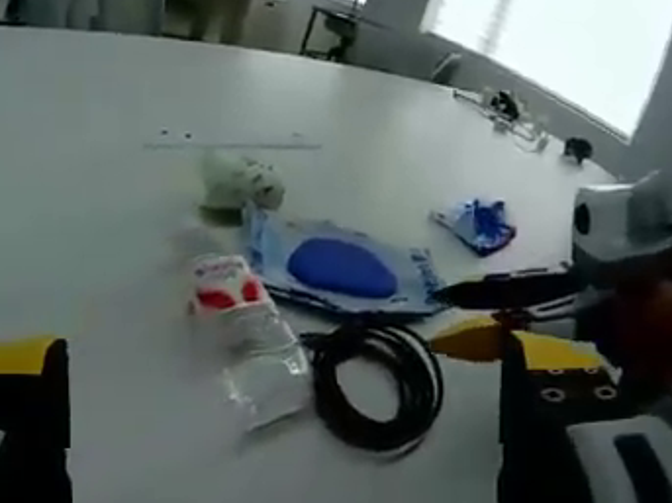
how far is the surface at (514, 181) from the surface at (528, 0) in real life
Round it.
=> approx 201 centimetres
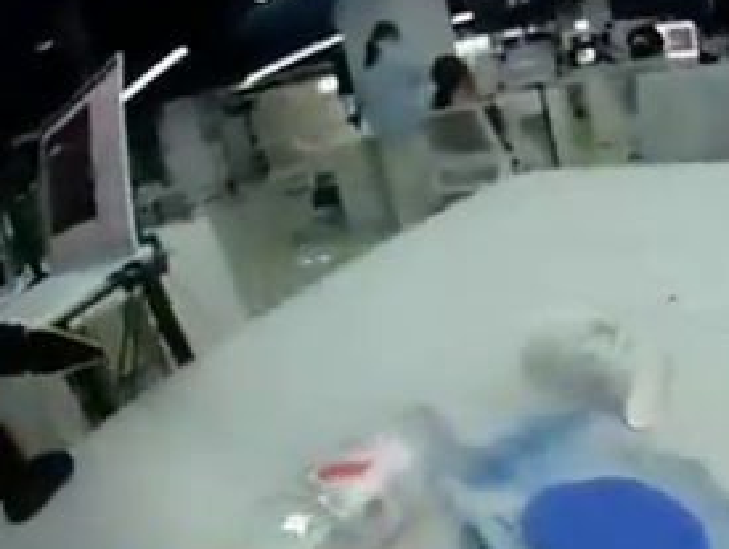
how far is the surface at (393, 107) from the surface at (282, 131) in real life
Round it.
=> approx 189 centimetres
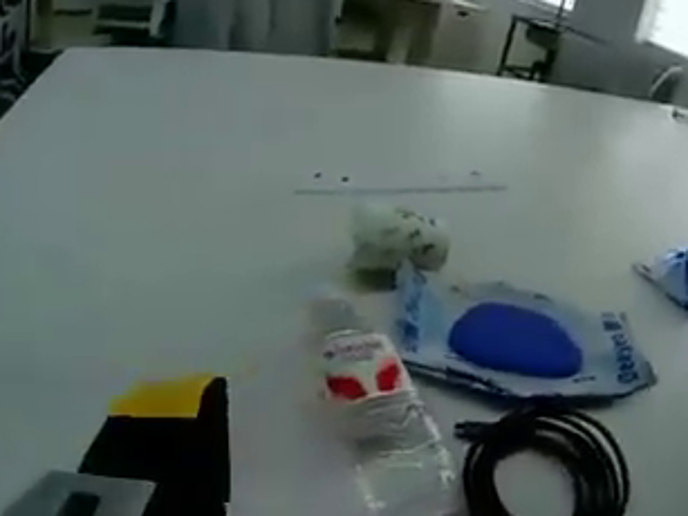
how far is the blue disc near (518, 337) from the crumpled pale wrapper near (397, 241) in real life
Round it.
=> approx 13 centimetres
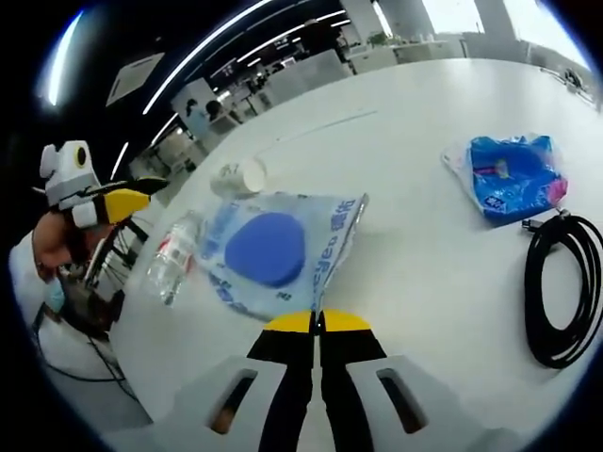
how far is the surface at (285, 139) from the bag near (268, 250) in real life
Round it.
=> approx 32 centimetres
